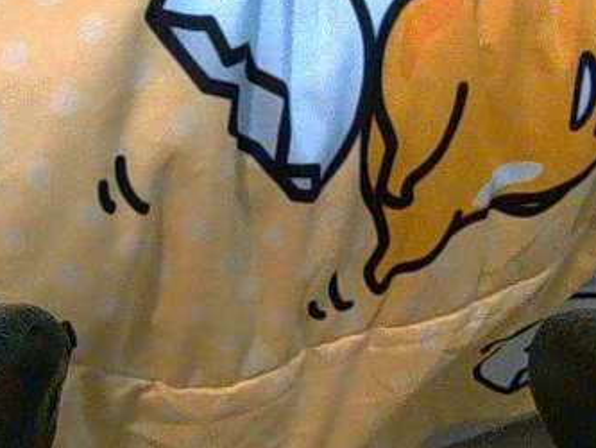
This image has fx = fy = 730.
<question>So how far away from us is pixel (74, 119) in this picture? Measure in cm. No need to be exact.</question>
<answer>Around 27 cm.</answer>
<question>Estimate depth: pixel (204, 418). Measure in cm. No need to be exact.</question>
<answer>Around 35 cm.</answer>
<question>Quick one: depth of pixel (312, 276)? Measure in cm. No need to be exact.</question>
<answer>Around 33 cm.</answer>
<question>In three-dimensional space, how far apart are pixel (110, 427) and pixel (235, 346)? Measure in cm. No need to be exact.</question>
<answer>Around 7 cm.</answer>
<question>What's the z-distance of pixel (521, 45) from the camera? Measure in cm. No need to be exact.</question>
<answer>Around 33 cm.</answer>
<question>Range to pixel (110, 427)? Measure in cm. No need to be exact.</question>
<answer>Around 34 cm.</answer>
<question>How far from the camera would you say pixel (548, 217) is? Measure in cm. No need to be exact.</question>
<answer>Around 37 cm.</answer>
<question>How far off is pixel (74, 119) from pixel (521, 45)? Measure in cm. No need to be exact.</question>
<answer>Around 19 cm.</answer>
